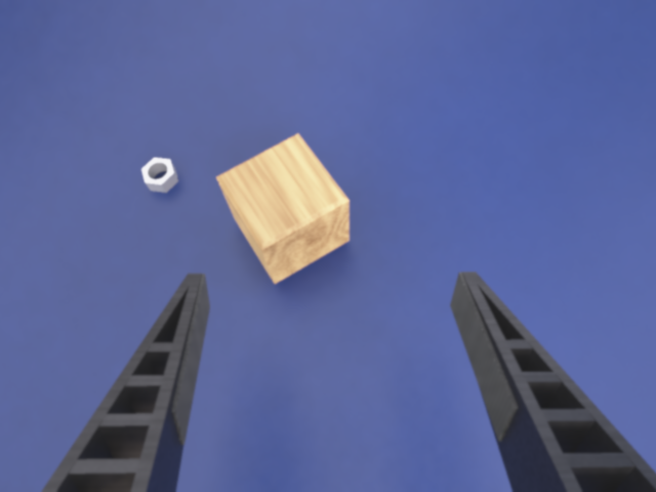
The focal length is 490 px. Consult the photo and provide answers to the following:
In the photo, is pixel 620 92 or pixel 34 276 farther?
pixel 620 92

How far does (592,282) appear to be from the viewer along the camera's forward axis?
0.186 meters

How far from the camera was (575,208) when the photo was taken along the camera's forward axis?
0.653 ft

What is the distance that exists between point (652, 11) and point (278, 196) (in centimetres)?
20.9

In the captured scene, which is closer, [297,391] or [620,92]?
[297,391]

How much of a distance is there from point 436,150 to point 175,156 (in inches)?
4.54

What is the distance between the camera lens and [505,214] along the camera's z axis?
0.199 meters

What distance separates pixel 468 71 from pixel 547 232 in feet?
0.283

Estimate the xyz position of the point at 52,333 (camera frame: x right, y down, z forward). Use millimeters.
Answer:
(-107, 34, 185)

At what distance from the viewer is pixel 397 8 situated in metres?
0.251

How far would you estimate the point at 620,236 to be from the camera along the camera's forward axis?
193mm

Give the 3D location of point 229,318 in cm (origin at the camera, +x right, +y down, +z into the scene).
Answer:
(-3.8, 2.8, 18.5)

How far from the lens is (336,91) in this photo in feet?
0.754

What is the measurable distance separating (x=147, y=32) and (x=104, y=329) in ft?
0.525

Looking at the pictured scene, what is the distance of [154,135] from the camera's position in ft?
0.733

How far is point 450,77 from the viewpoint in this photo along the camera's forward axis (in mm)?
230
